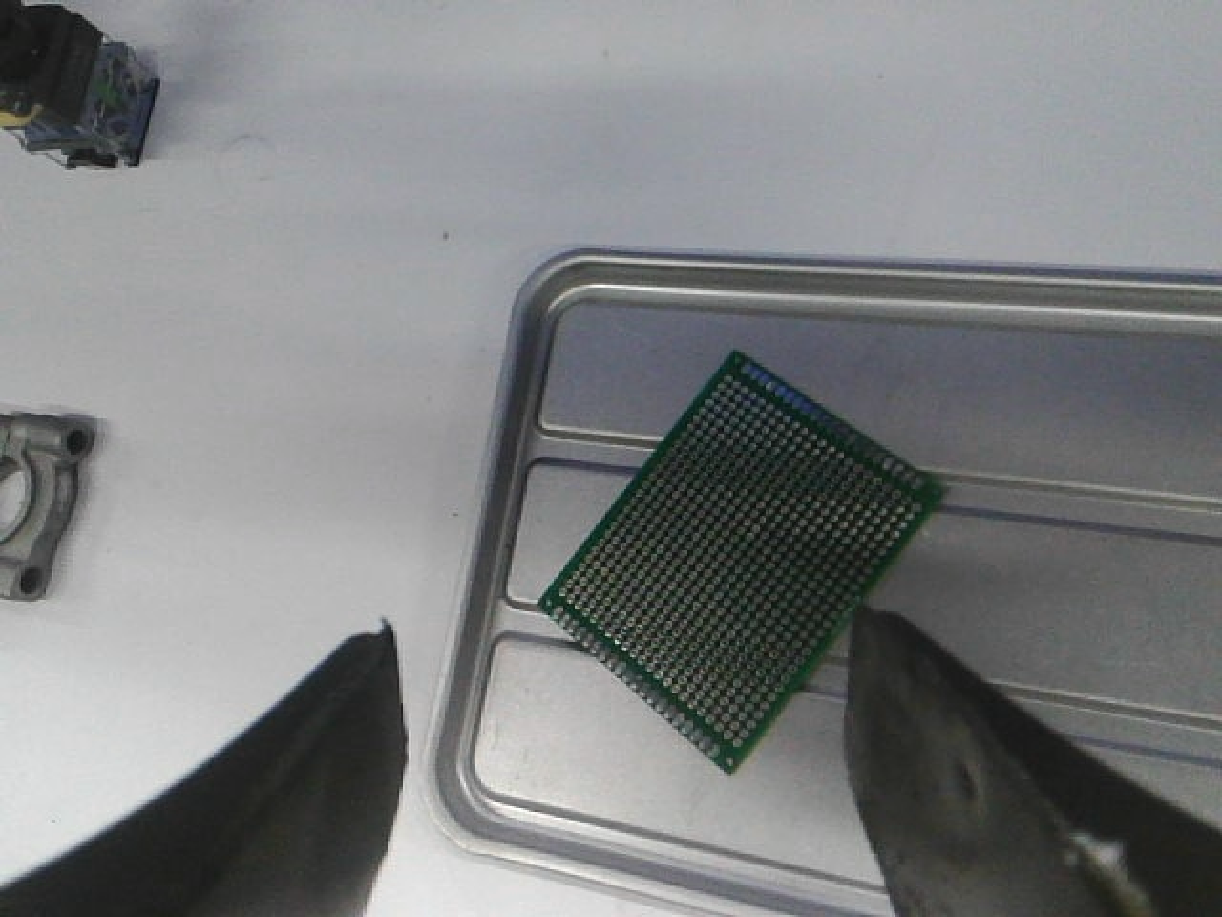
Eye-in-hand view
Check whether the width of the board is under 10 cm. Return JSON. Answer: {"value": true}
Roughly how far is the board near (x=743, y=556) from the tray near (x=571, y=304) in the actual scene? I need it in centimetres. Return JSON. Answer: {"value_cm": 8.1}
